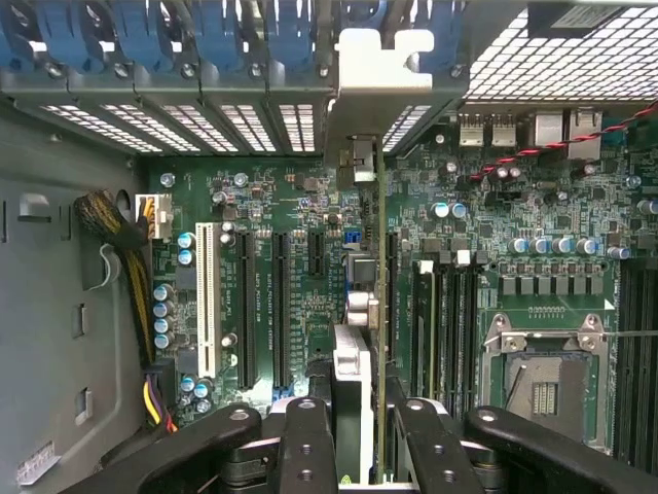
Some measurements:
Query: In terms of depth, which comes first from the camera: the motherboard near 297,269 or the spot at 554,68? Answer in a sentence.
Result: Of the motherboard near 297,269 and the spot at 554,68, the shallower in depth is the spot at 554,68.
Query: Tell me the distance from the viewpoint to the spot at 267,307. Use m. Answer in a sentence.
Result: The camera is separated from the spot at 267,307 by 0.235m.
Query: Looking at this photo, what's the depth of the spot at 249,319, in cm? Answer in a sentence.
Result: The distance from the camera to the spot at 249,319 is 23.2cm.
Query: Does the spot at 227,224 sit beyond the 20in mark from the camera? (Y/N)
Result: N
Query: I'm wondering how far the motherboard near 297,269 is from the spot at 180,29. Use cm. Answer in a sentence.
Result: The direct distance between the spot at 180,29 and the motherboard near 297,269 works out to 14.2cm.
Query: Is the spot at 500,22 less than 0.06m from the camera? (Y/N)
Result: N
